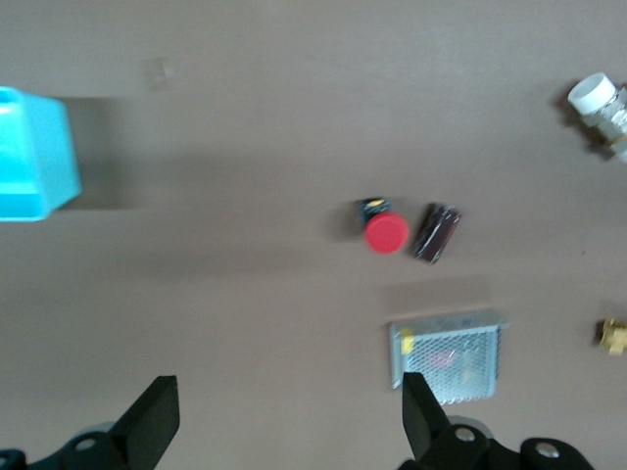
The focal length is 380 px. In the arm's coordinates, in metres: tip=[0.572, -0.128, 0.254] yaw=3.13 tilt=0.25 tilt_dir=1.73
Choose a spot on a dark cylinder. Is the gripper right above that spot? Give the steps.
Dark cylinder: pixel (438, 232)
Going straight down, the gripper lands at: (296, 217)
Offset right in the image ≈ 0.149 m
Offset up in the image ≈ -0.013 m
Image right, in the arm's axes = (cos(yaw), sin(yaw)) = (cos(3.13), sin(3.13)) = (-1.000, 0.012)
Image up, in the arm's axes = (-sin(yaw), cos(yaw)) = (-0.012, -1.000)
Move = offset right × image right + offset up × image up = 0.149 × (-1.000, 0.012) + (-0.013) × (-0.012, -1.000) = (-0.149, 0.015) m
Target = tip + move = (0.572, -0.128) + (-0.149, 0.015) = (0.423, -0.113) m
Length of the move = √((-0.149)² + 0.015²) = 0.150 m
Lined up (within 0.02 m)? 0.150 ≥ 0.02, so no
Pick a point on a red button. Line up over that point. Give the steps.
Red button: pixel (384, 230)
Going straight down, the gripper lands at: (296, 217)
Offset right in the image ≈ 0.080 m
Offset up in the image ≈ 0.007 m, ignoring height (the point only appears below the landing spot because of the viewpoint)
Image right, in the arm's axes = (cos(yaw), sin(yaw)) = (cos(3.13), sin(3.13)) = (-1.000, 0.012)
Image up, in the arm's axes = (-sin(yaw), cos(yaw)) = (-0.012, -1.000)
Move = offset right × image right + offset up × image up = 0.080 × (-1.000, 0.012) + 0.007 × (-0.012, -1.000) = (-0.080, -0.006) m
Target = tip + move = (0.572, -0.128) + (-0.080, -0.006) = (0.492, -0.134) m
Length of the move = √((-0.080)² + (-0.006)²) = 0.080 m
Lined up before moving (within 0.02 m)? 0.080 ≥ 0.02, so no
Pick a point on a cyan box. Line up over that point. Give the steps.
Cyan box: pixel (34, 158)
Going straight down, the gripper lands at: (296, 217)
Offset right in the image ≈ -0.216 m
Offset up in the image ≈ 0.078 m
Image right, in the arm's axes = (cos(yaw), sin(yaw)) = (cos(3.13), sin(3.13)) = (-1.000, 0.012)
Image up, in the arm's axes = (-sin(yaw), cos(yaw)) = (-0.012, -1.000)
Move = offset right × image right + offset up × image up = -0.216 × (-1.000, 0.012) + 0.078 × (-0.012, -1.000) = (0.215, -0.081) m
Target = tip + move = (0.572, -0.128) + (0.215, -0.081) = (0.787, -0.209) m
Length of the move = √(0.215² + (-0.081)²) = 0.230 m
Lined up before moving (within 0.02 m)? 0.230 ≥ 0.02, so no
